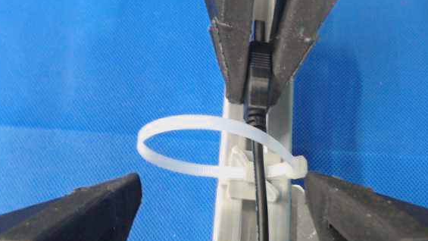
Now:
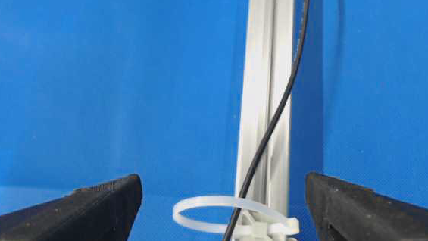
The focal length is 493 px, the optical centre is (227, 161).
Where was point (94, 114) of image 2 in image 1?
[43, 31]
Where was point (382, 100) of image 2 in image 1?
[405, 21]
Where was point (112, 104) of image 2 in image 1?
[66, 19]
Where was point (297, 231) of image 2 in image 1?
[305, 174]
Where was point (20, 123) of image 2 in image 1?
out of view
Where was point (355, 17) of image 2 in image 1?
out of view
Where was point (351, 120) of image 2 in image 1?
[367, 44]
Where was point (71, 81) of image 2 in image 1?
out of view
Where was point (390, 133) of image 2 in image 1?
[415, 62]
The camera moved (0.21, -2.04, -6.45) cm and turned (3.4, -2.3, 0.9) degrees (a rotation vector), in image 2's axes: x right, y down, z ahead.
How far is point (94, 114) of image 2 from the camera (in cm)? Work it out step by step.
Match in image 1: (43, 31)
Lens distortion: small
With the camera's turn undone = (43, 31) rotated by (-3.4, 2.3, -0.9) degrees = (66, 66)
Shift in y = 66 - 114 = -48 px
Pixels from centre = 66 - 161 = -95 px
Depth = (focal length × move down - pixels from centre × move ahead) / shift = (493 × (-2.04) - (-95) × (-6.45)) / (-48) = (-1005.72 - 612.75) / (-48) = -1618.47 / (-48) = 33.7 cm
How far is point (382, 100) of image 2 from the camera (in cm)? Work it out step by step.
Match in image 1: (405, 21)
Lens distortion: small
With the camera's turn undone = (405, 21) rotated by (-3.4, 2.3, -0.9) degrees = (423, 47)
Shift in y = 47 - 100 = -53 px
Pixels from centre = 47 - 161 = -114 px
Depth = (focal length × move down - pixels from centre × move ahead) / shift = (493 × (-2.04) - (-114) × (-6.45)) / (-53) = (-1005.72 - 735.3) / (-53) = -1741.02 / (-53) = 32.8 cm
